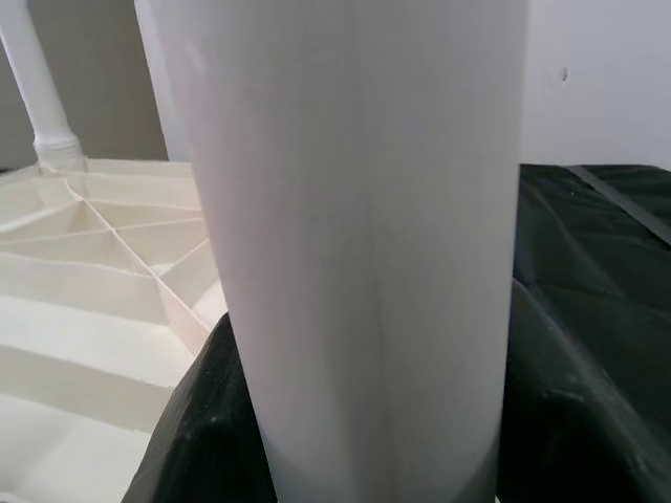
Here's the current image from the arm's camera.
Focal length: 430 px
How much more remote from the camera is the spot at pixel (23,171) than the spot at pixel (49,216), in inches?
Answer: 4.5 inches
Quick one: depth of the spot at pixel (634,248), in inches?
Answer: 12.6 inches
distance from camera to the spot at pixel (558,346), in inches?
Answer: 2.3 inches
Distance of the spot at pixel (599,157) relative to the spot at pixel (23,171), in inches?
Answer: 23.5 inches
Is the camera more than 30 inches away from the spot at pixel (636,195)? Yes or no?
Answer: no
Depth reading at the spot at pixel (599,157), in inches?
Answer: 18.3 inches
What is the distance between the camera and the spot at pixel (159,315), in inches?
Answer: 8.4 inches
